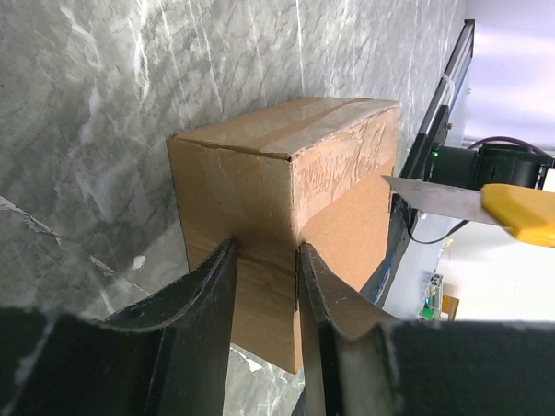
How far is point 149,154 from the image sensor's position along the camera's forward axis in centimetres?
14.3

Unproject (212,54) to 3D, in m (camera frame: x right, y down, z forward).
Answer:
(-0.029, -0.067, 0.157)

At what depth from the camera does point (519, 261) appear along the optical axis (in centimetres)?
129.4

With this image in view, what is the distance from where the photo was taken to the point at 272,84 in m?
0.197

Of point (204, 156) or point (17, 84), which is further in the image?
point (204, 156)

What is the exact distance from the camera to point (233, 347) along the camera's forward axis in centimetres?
22.5

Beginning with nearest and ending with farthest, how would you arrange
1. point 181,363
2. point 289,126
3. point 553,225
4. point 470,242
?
point 181,363, point 553,225, point 289,126, point 470,242

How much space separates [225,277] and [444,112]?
53.4cm

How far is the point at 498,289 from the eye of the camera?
149.7cm

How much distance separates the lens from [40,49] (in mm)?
104

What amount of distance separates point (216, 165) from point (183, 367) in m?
0.084

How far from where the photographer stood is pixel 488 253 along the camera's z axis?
4.398 ft

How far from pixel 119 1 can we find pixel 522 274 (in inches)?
63.13

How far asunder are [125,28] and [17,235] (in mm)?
76

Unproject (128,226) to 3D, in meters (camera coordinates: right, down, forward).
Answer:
(-0.059, 0.007, 0.142)

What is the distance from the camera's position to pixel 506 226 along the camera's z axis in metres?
0.098

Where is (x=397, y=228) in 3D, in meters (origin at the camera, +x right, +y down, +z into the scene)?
(0.159, 0.027, 0.477)

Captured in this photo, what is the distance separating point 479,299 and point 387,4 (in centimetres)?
167.6

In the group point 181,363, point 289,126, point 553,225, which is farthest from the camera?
point 289,126

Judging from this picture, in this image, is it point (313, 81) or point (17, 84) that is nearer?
point (17, 84)

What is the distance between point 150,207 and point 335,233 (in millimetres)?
80

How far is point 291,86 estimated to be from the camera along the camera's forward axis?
8.33 inches

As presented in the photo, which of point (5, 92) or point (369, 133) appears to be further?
point (369, 133)
